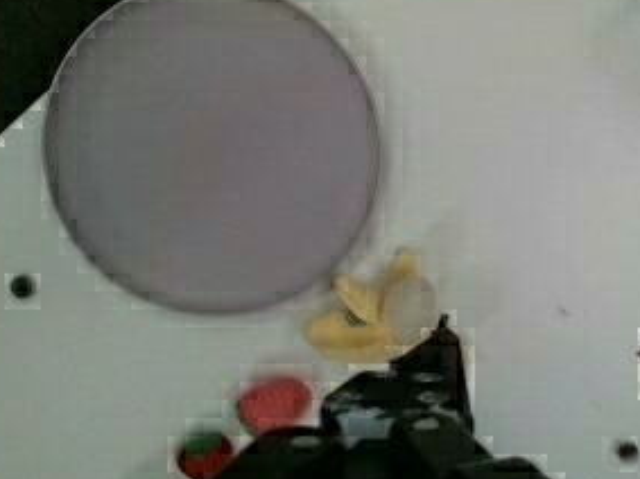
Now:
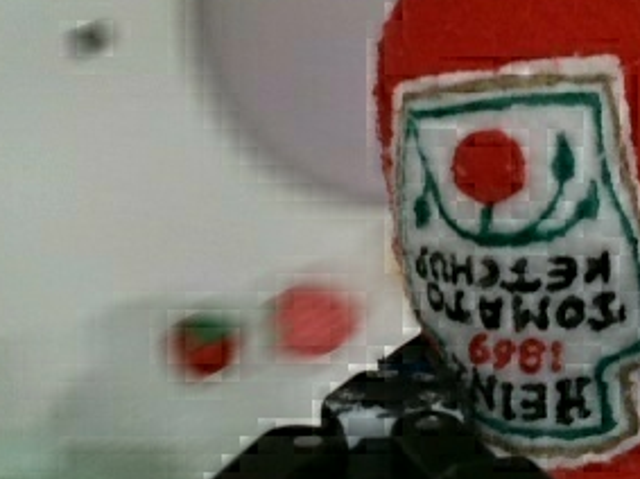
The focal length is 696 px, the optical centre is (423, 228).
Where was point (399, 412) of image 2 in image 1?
on the gripper
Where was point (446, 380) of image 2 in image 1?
on the gripper
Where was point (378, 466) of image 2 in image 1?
on the gripper
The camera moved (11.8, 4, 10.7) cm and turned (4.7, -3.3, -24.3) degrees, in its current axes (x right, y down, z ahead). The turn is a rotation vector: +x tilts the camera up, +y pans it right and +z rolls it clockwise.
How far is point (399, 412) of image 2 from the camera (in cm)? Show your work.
In image 1: it moves with the camera, so can't triangulate
Estimated depth ≈ 11.5 cm
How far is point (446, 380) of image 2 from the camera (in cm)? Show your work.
In image 1: it moves with the camera, so can't triangulate
Estimated depth ≈ 12.9 cm
